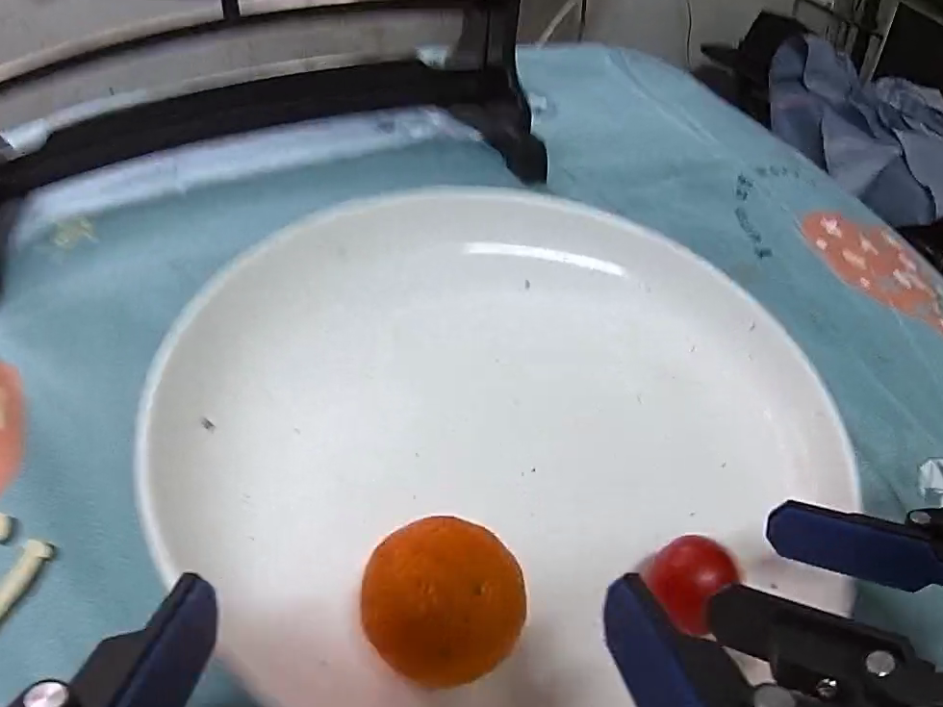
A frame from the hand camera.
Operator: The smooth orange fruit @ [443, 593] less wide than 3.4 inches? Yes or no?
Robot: Yes.
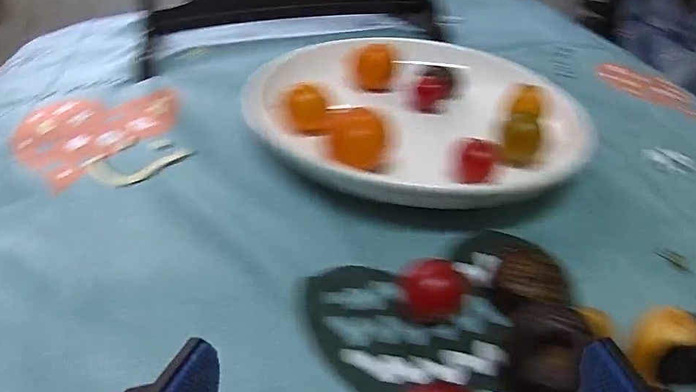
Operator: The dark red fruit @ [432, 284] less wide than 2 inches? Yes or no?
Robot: Yes.
